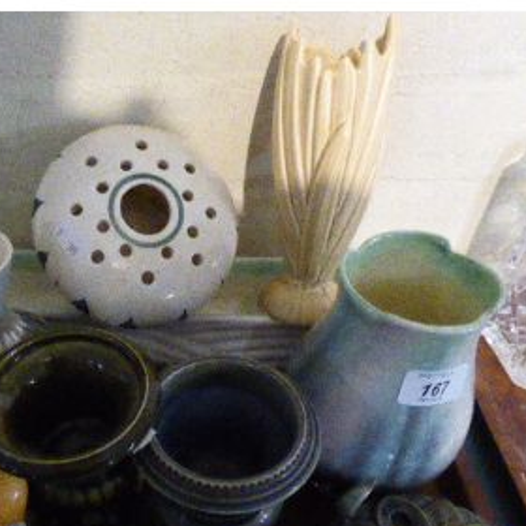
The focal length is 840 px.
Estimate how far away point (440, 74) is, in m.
0.565
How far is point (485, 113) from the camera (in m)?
0.587
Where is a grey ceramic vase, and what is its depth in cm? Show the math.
Pixel: (397, 359)
Edges: (365, 481), (429, 235)
Size in the image = sqrt((429 - 365)**2 + (481 - 235)**2) = 254 px
True size ~ 14.9 cm
Distance from the camera = focal length * true size / size in the image = 840 * 14.9 / 254 = 49.3 cm
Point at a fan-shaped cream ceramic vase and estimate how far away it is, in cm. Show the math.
Pixel: (322, 166)
Edges: (295, 324), (389, 19)
Size in the image = sqrt((389 - 295)**2 + (324 - 19)**2) = 319 px
True size ~ 19.7 cm
Distance from the camera = focal length * true size / size in the image = 840 * 19.7 / 319 = 51.9 cm
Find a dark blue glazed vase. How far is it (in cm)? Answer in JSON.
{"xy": [226, 459], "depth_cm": 52.0}
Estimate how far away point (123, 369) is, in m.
0.467
